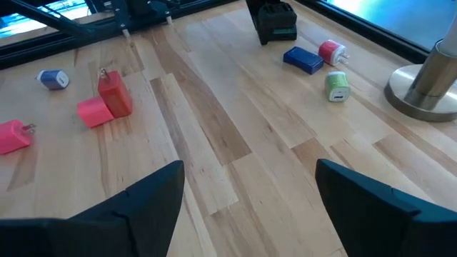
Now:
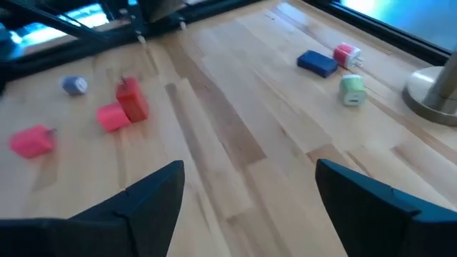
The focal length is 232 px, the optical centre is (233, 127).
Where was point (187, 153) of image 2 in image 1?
[172, 148]
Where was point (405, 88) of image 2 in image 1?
[388, 85]
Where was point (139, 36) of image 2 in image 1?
[124, 29]
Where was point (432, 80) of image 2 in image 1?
[413, 77]
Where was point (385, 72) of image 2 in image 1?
[369, 69]
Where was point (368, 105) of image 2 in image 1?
[352, 101]
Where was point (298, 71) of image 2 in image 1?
[284, 67]
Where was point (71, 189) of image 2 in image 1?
[50, 186]
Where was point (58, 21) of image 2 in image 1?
[39, 13]
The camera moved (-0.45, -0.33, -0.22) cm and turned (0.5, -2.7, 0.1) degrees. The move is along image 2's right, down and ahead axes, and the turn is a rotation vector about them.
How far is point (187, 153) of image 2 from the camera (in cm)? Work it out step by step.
In image 1: (172, 148)
Lens distortion: small
With the camera's turn undone = (172, 148) rotated by (-0.5, 2.7, -0.1) degrees = (184, 150)
Parallax in x = 184 − 187 = -3 px, too small to triangulate
Estimated depth ≈ 31.9 cm
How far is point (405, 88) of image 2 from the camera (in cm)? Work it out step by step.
In image 1: (388, 85)
Lens distortion: small
With the camera's turn undone = (388, 85) rotated by (-0.5, 2.7, -0.1) degrees = (404, 85)
Parallax in y = 85 − 88 = -3 px, too small to triangulate
Estimated depth ≈ 32.8 cm
